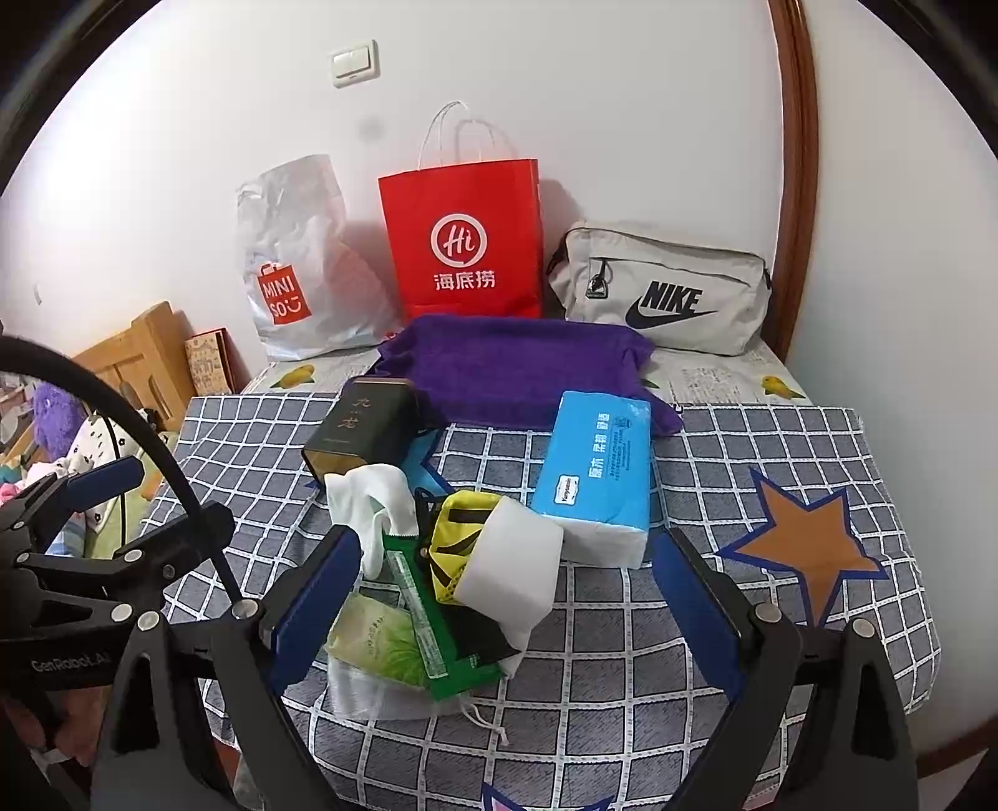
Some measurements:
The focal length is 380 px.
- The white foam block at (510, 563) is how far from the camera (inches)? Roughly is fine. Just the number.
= 9
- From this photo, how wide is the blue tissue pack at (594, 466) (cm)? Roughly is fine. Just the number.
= 8
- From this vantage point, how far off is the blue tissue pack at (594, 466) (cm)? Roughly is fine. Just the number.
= 29
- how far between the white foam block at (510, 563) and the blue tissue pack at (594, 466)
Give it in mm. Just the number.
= 108
